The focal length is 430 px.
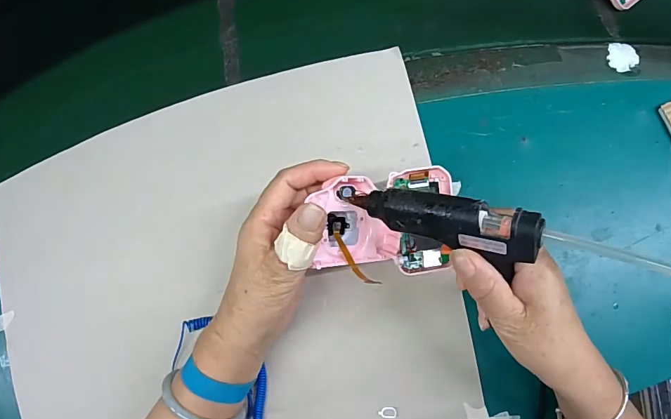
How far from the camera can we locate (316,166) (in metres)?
0.29

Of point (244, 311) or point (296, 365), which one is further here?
point (296, 365)

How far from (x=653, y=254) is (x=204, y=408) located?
0.42 meters

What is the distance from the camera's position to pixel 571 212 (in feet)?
1.13

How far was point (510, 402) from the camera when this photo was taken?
12.51 inches

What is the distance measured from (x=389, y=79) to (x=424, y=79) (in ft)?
0.10

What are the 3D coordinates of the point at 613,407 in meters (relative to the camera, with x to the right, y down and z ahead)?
(0.192, 0.134, 0.230)

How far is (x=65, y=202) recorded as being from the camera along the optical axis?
394 mm

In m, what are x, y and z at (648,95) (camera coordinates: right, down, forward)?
(0.324, -0.134, 0.360)

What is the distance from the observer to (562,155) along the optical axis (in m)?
0.36

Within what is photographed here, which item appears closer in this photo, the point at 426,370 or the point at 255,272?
the point at 255,272

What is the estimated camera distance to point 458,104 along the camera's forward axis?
0.38 meters

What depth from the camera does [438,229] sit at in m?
0.25

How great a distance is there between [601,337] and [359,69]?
32.9 centimetres

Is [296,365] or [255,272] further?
[296,365]

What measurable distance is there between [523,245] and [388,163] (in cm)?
17.0

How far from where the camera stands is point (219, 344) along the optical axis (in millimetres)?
278

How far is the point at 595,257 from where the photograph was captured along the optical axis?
0.33 metres

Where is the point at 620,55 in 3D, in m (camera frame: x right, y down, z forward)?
(0.299, -0.180, 0.372)

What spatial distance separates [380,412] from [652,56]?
477 millimetres

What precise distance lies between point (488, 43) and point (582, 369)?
1.039ft
